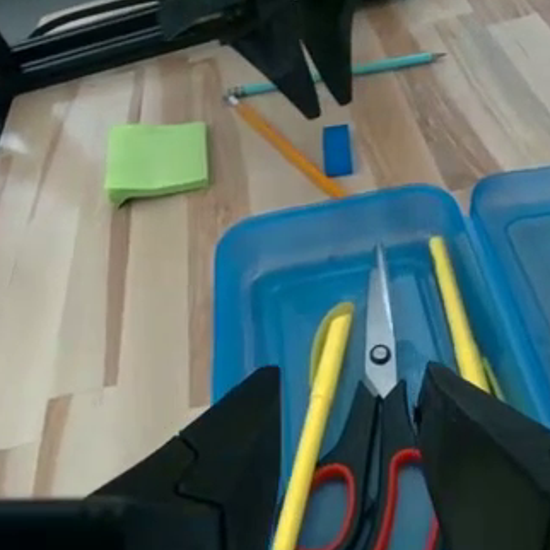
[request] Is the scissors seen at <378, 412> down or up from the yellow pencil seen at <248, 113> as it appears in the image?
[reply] down
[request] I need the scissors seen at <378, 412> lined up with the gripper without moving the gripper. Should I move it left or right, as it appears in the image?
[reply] left
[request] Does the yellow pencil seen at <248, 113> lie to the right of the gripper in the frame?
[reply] no
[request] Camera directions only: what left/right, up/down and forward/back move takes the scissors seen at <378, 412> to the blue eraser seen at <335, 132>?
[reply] left: 11 millimeters, up: 185 millimeters, forward: 150 millimeters
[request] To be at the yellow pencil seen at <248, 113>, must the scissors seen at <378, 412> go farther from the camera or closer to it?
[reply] farther
